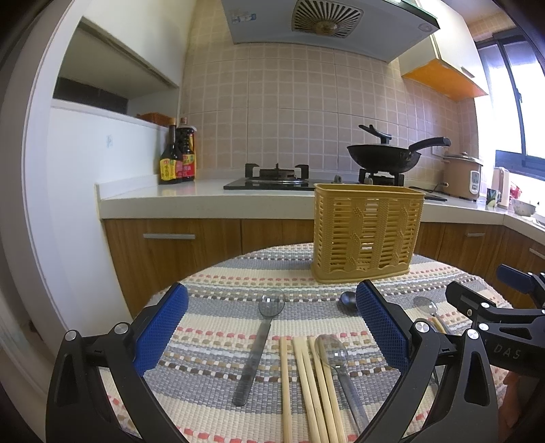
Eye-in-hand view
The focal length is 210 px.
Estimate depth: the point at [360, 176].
73.7 centimetres.

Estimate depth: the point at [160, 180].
75.3 centimetres.

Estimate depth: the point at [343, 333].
20.9 centimetres.

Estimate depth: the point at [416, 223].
28.8 centimetres.

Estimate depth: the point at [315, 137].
94.3 centimetres.

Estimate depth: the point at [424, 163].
97.5 centimetres.

